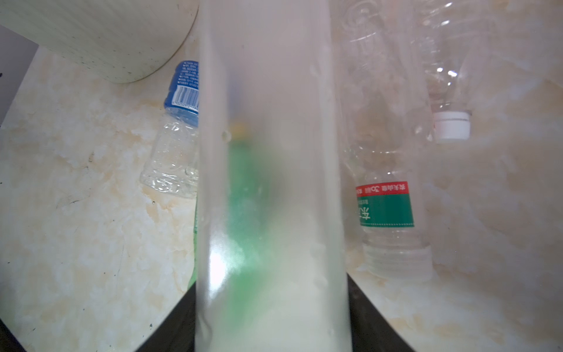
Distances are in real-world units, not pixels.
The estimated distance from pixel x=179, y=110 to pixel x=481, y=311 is 28.3 centimeters.
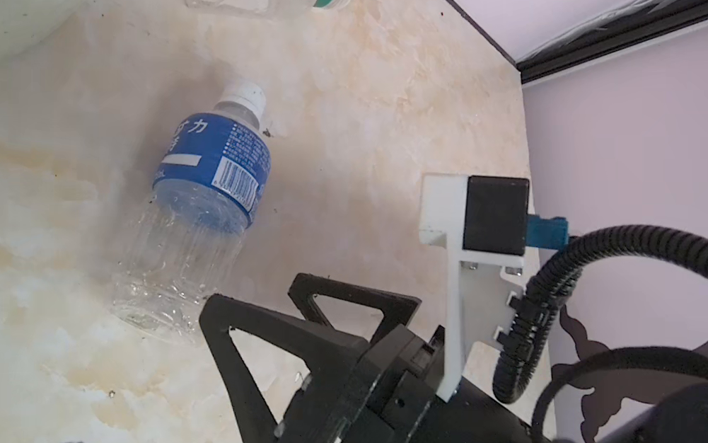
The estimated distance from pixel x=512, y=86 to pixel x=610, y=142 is 17.9 centimeters.
